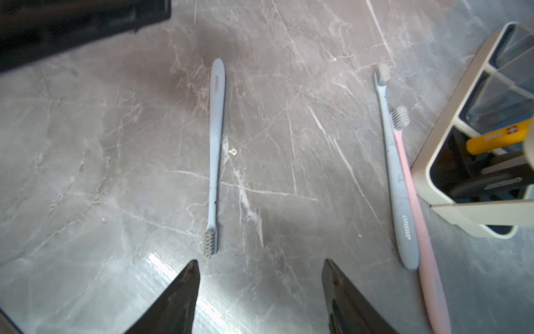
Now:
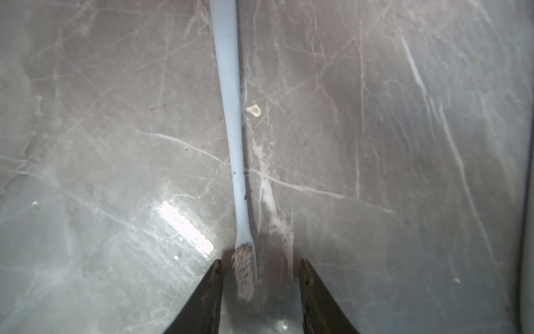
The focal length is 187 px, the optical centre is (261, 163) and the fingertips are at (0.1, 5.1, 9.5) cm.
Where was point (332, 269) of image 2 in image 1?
[286, 238]
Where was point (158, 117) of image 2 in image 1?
[178, 161]
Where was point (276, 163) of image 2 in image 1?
[248, 179]
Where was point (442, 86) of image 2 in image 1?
[333, 128]
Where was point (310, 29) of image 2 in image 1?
[260, 107]
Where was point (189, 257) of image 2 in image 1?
[199, 242]
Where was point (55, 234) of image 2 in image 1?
[115, 237]
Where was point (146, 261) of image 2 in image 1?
[172, 248]
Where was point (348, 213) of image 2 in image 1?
[292, 203]
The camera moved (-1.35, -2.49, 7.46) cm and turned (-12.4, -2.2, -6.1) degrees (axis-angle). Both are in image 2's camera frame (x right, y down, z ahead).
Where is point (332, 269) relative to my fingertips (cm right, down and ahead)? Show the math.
Same point in image 1: (286, 238)
Lens distortion: small
Without the rotation = (286, 238) rotated by (12.4, 2.2, 6.1) degrees = (286, 197)
Disparity in y = 197 − 269 = -72 px
Pixels from centre = 197 − 163 = 34 px
Depth = (focal length × move down − pixels from centre × move ahead) ÷ disparity = (187 × (-2.49) − 34 × 7.46) ÷ (-72) = (-465.63 − 253.64) ÷ (-72) = -719.27 ÷ (-72) = 10.0 cm
Right of the camera ≈ 3.8 cm
Down from the camera ≈ 5.3 cm
Offset = (right, down, depth) − fingertips = (3.8, 5.3, 10.0) − (0.1, 5.1, 9.5) = (3.7, 0.2, 0.5) cm
Between the fingers? maybe
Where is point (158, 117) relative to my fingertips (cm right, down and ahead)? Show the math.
Same point in image 1: (178, 161)
Lens distortion: small
Without the rotation = (178, 161) rotated by (12.4, 2.2, 6.1) degrees = (187, 112)
Disparity in x = 187 − 158 = 29 px
Pixels from centre = 187 − 261 = -74 px
Depth = (focal length × move right − pixels from centre × move ahead) ÷ disparity = (187 × (-1.35) − (-74) × 7.46) ÷ 29 = (-252.45 − (-552.04)) ÷ 29 = 299.59 ÷ 29 = 10.3 cm
Right of the camera ≈ -5.6 cm
Down from the camera ≈ -2.3 cm
Offset = (right, down, depth) − fingertips = (-5.6, -2.3, 10.3) − (0.1, 5.1, 9.5) = (-5.7, -7.4, 0.8) cm
Between the fingers? no
